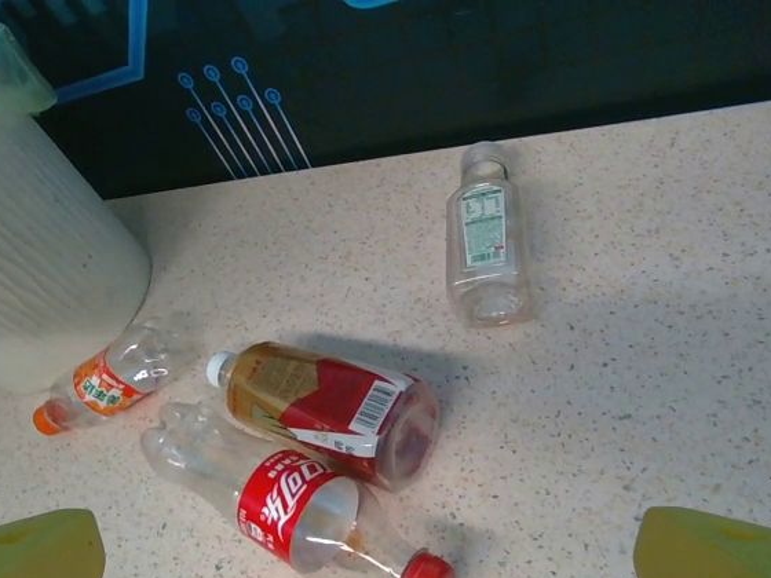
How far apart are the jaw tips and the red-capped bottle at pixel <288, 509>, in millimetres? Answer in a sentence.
Right now, the red-capped bottle at pixel <288, 509> is 225 mm from the gripper tips.
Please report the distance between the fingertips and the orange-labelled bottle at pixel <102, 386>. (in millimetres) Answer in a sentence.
The gap from the gripper tips to the orange-labelled bottle at pixel <102, 386> is around 425 mm.
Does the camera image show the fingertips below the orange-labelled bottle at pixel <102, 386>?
Yes.
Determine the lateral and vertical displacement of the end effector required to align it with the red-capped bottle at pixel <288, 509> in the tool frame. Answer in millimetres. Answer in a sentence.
The in-plane displacement from the gripper axis to the red-capped bottle at pixel <288, 509> amounts to 42 mm left and 151 mm down.
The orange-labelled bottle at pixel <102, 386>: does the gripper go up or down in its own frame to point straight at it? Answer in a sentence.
For pointing at the orange-labelled bottle at pixel <102, 386>, the required vertical shift in gripper coordinates is down.
